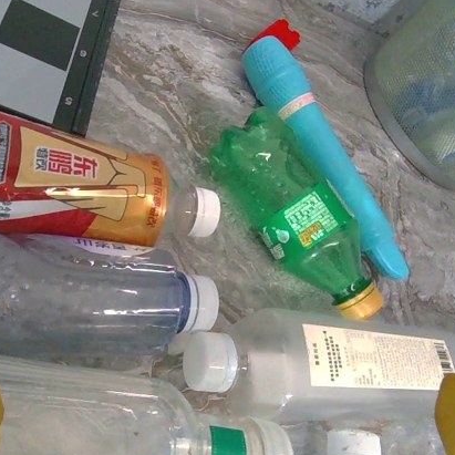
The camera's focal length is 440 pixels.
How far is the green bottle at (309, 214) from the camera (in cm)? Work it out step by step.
Real span ≈ 5.7 cm
Edges: (266, 245), (337, 195)
Span in pixels = √((337 − 266)² + (245 − 195)²) = 87 px
Distance = focal length × real span / span in pixels = 440 × 5.7 / 87 = 28.8 cm
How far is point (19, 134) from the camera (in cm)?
19.6
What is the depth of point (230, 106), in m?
0.370
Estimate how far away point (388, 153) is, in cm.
47.2
